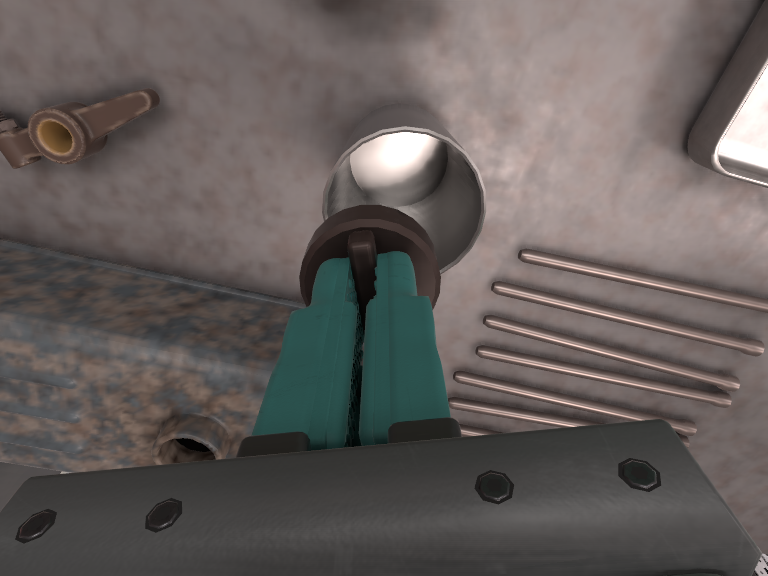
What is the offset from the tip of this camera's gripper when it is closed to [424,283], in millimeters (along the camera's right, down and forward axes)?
(18, -3, 1)

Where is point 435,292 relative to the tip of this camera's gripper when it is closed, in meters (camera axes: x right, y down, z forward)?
(0.022, 0.000, 0.003)

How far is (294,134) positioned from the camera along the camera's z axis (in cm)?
25.8

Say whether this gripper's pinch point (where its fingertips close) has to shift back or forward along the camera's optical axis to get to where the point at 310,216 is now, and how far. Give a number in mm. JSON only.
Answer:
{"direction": "forward", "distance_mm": 129}

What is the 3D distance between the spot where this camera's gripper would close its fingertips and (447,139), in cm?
6.9

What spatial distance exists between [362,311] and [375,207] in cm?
3.5

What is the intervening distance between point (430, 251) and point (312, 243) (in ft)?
0.126

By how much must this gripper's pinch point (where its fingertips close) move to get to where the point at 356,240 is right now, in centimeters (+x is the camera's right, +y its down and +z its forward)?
(-0.4, -1.6, -1.6)

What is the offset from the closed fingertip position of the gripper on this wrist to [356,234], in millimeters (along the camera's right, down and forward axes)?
(-4, -18, -12)

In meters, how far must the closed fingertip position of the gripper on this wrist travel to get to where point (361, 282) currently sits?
0.012

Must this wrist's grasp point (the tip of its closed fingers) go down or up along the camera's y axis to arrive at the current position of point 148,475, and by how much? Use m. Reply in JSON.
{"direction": "down", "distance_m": 0.026}

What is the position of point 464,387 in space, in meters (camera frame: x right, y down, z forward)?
(0.061, 0.076, 0.351)

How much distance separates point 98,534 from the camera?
6.0 centimetres

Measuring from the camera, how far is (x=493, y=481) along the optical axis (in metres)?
0.058

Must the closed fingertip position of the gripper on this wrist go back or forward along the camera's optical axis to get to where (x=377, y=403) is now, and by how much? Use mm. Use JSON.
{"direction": "back", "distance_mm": 65}

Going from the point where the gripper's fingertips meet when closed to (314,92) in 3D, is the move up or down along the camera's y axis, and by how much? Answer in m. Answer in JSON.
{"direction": "up", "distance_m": 0.106}

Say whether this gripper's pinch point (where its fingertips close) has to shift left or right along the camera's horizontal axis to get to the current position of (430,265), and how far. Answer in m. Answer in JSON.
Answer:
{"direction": "right", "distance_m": 0.020}

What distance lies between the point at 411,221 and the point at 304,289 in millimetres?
43

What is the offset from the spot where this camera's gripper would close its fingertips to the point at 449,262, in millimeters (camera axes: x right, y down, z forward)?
(34, -13, 51)

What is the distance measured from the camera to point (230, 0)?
22.7 cm
